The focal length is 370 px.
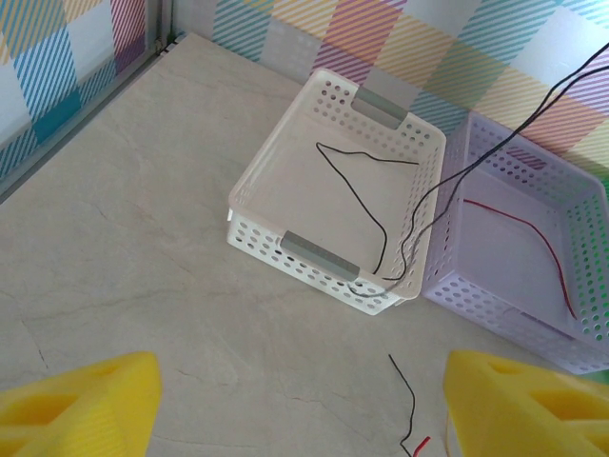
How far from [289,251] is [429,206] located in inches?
7.65

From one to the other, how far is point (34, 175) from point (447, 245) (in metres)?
0.47

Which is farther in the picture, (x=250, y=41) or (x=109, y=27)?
(x=250, y=41)

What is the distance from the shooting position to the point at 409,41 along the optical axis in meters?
0.55

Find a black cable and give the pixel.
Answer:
[440, 185]

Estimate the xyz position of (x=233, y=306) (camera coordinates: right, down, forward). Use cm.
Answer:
(-6.8, 7.9, 38.6)

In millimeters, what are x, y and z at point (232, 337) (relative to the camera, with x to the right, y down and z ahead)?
(-66, 106, 369)

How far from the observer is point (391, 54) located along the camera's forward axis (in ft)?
1.87

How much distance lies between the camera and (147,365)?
8.7 centimetres

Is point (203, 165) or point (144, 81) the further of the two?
point (144, 81)

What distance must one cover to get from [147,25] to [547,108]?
0.64 m

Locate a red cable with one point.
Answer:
(523, 221)

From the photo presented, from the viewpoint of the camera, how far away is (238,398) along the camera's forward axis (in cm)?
34.0

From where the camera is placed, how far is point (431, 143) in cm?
54.0

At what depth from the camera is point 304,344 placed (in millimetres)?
388

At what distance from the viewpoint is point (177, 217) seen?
42.1 cm

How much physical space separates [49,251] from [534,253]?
2.126ft

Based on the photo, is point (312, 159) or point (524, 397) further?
point (312, 159)

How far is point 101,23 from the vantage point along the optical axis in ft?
1.59
